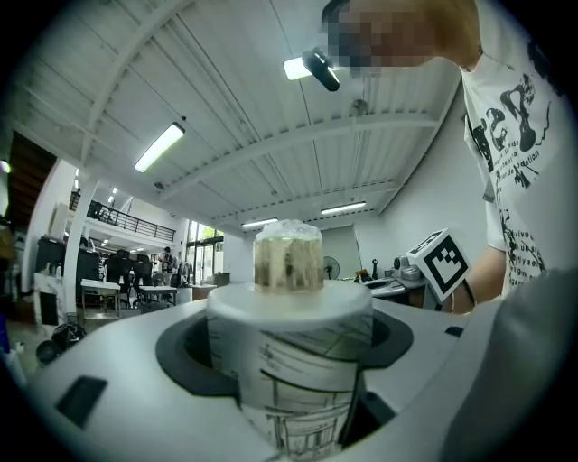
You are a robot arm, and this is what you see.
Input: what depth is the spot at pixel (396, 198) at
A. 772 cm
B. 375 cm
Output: B. 375 cm
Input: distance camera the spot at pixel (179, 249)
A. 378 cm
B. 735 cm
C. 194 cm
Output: B. 735 cm
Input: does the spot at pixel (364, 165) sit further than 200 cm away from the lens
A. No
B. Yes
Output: B. Yes
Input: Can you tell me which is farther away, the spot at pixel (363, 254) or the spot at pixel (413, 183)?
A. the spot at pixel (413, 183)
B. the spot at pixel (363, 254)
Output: B. the spot at pixel (363, 254)
